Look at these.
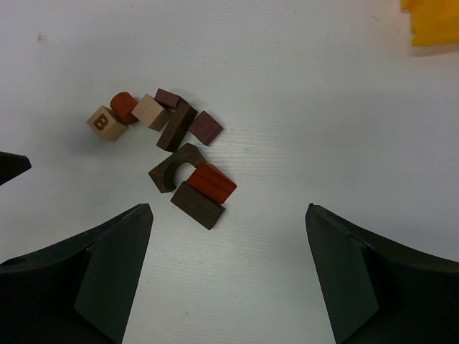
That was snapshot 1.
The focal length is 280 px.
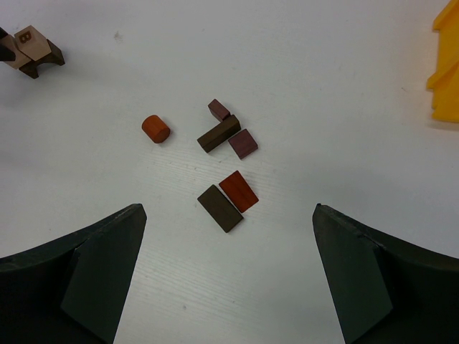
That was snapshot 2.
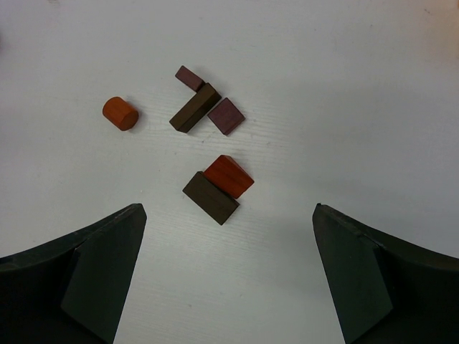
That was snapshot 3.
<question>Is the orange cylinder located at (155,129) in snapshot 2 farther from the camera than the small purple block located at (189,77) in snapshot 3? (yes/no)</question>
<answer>yes</answer>
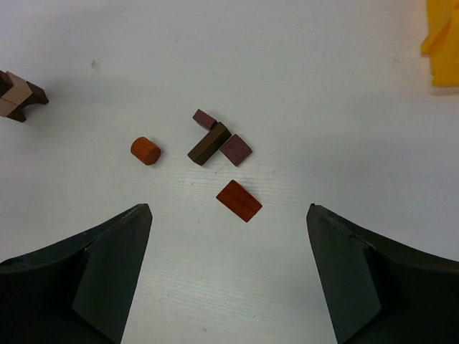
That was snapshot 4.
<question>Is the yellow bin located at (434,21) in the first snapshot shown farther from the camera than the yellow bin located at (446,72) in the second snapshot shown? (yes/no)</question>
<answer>no</answer>
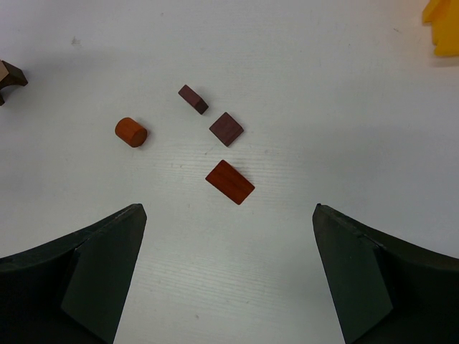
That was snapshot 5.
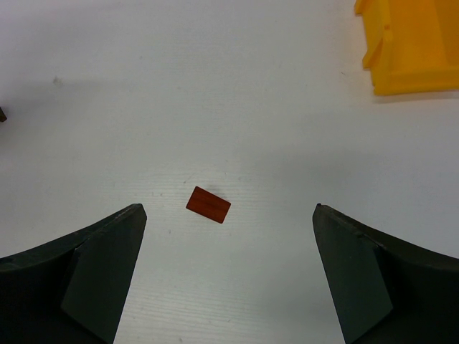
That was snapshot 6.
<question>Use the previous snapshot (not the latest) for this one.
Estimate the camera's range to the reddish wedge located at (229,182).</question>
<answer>0.319 m</answer>
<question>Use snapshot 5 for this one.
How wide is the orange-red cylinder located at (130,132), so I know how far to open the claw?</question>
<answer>0.028 m</answer>
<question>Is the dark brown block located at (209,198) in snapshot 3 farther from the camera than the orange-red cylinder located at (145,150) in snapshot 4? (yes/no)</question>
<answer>no</answer>
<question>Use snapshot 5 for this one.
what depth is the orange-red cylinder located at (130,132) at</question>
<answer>0.348 m</answer>
